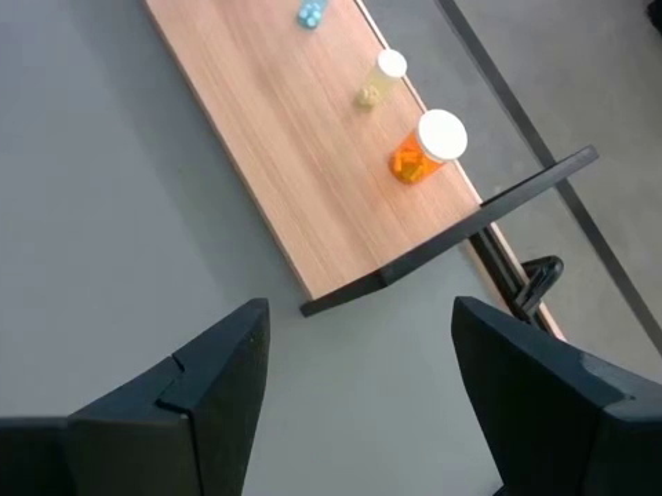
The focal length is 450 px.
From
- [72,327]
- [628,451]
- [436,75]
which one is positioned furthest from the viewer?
[436,75]

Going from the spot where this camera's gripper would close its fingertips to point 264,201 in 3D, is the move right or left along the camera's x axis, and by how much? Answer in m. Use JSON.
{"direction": "left", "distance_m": 0.066}

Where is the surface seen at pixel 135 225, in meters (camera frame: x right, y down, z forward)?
(-0.167, -0.019, 0.382)

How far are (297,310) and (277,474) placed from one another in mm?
137

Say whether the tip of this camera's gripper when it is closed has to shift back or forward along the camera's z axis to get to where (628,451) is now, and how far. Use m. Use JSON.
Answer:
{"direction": "back", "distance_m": 0.056}

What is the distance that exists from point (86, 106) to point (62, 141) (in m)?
0.038

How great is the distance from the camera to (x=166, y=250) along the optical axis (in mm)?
385

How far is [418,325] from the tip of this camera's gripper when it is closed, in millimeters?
341

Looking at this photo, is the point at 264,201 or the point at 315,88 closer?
the point at 264,201

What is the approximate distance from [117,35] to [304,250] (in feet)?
0.898

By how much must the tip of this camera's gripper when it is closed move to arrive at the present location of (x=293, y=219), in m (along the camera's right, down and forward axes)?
(-0.042, -0.042, 0.271)

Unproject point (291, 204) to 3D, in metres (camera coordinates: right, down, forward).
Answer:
(-0.034, -0.037, 0.383)

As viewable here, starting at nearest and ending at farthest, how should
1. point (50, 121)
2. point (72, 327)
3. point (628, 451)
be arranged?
1. point (628, 451)
2. point (72, 327)
3. point (50, 121)

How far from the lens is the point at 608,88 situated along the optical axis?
5.942ft

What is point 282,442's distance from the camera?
0.377 meters

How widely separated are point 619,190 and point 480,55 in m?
0.738

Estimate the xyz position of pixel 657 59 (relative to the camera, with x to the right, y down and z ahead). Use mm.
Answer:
(1423, -820, 1942)

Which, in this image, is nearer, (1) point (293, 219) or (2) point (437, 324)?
(1) point (293, 219)

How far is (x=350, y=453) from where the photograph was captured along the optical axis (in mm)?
392

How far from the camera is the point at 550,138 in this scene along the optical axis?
1654 millimetres

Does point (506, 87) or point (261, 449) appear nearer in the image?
point (261, 449)

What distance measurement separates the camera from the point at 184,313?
0.377m

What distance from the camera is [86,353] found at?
34.8 centimetres

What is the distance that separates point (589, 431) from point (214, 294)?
0.355 m

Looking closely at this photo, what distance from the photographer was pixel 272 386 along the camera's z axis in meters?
0.385

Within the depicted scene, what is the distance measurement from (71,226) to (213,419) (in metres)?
0.360

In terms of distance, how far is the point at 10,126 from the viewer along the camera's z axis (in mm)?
371
